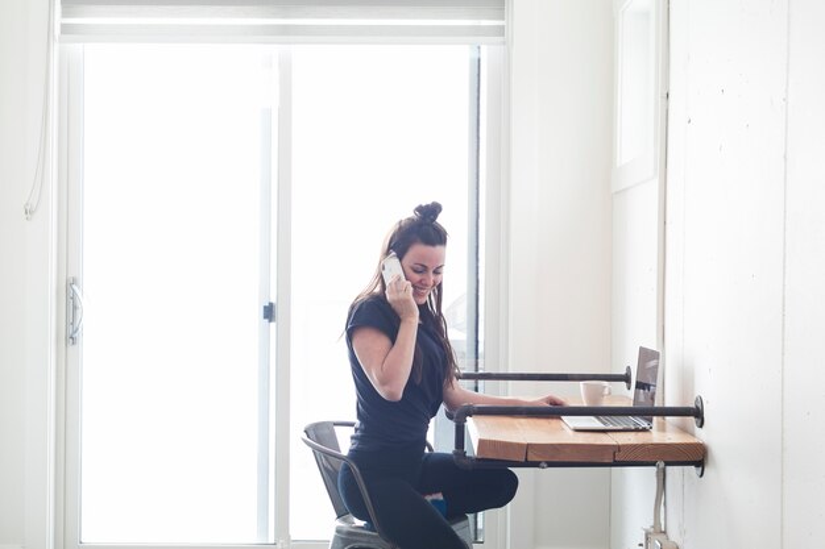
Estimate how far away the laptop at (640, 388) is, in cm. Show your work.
Edges: (573, 430), (659, 352)
True size ≈ 32.4 cm
Size in pixels = sqrt((659 - 573)^2 + (430 - 352)^2) = 116 px
Focal length ≈ 950 px
Distance = focal length * true size / size in pixels = 950 * 32.4 / 116 = 265.3 cm
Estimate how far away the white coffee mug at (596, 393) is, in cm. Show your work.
Edges: (580, 392), (609, 392)
True size ≈ 8.3 cm
Size in pixels = 609 - 580 = 29 px
Distance = focal length * true size / size in pixels = 950 * 8.3 / 29 = 271.9 cm
